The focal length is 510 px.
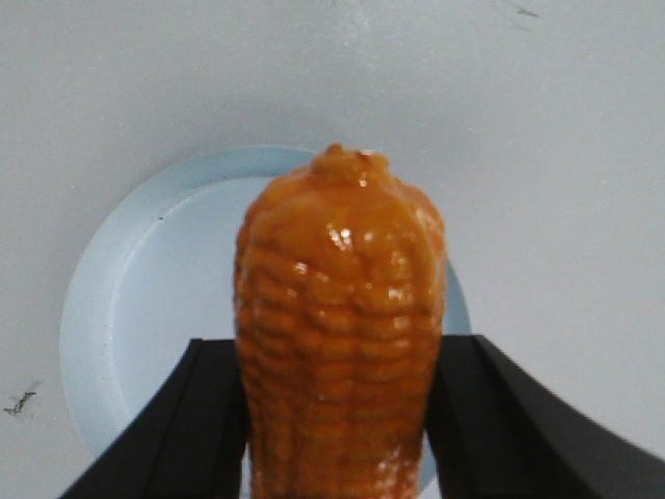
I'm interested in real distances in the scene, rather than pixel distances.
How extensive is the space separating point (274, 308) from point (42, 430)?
0.225m

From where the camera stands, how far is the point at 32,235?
0.826 feet

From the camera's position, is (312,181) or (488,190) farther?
(488,190)

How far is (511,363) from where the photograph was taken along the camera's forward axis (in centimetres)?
9.7

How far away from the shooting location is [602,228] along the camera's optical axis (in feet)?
0.808

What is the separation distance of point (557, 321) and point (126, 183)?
219 mm

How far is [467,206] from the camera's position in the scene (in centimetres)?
24.7

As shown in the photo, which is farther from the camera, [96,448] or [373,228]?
[96,448]

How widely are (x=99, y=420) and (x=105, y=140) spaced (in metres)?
0.133

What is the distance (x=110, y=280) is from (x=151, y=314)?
0.025m

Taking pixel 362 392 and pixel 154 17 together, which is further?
pixel 154 17

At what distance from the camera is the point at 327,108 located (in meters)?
0.247

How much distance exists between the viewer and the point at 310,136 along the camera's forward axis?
247 mm

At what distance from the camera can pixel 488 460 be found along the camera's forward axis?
80 mm

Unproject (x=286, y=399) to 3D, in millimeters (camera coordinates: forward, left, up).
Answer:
(94, 8, -30)

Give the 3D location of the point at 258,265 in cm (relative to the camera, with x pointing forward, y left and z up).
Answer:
(9.3, 1.3, -0.5)

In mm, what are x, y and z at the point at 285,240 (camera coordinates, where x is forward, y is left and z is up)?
(91, 8, -1)

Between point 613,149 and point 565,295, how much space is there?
73 mm

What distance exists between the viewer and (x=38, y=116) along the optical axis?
9.83 inches

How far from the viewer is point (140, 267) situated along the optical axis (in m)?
0.246

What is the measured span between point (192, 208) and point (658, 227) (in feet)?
0.729
